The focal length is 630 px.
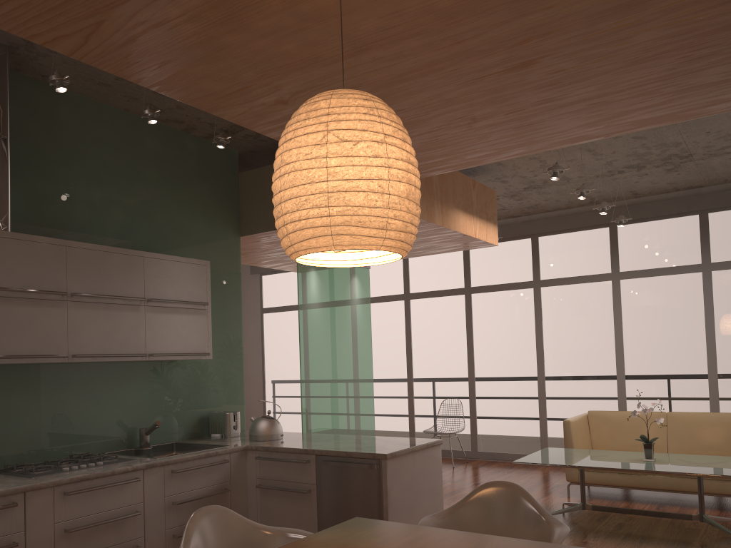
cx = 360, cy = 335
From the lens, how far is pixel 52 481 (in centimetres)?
335

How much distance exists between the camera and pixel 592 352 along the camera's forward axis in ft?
26.8

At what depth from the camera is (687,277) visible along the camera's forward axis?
298 inches

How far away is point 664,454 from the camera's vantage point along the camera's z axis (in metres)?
5.57

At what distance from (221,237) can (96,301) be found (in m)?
1.64

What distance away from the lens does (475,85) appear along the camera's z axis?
306 cm

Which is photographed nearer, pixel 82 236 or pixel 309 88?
pixel 309 88

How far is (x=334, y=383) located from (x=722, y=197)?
5000 millimetres

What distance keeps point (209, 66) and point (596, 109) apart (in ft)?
6.70

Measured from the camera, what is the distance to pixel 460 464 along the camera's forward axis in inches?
344

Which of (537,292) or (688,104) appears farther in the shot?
(537,292)

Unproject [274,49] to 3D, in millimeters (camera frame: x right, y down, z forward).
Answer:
(-361, -1197, 2639)

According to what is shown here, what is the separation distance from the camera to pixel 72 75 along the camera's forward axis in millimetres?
4105

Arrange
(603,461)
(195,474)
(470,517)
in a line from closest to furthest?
1. (470,517)
2. (195,474)
3. (603,461)

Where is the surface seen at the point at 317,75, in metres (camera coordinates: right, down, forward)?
(-0.20, -1.19, 2.89)

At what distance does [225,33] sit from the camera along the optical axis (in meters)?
2.49

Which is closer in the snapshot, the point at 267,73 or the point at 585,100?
the point at 267,73

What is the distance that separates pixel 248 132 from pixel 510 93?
268cm

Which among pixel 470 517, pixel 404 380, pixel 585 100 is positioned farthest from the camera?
pixel 404 380

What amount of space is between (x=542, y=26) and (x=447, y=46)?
0.39 m

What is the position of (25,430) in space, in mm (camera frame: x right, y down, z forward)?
(-2108, 600, 3957)

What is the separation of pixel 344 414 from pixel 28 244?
3.89 metres

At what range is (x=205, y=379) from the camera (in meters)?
5.19
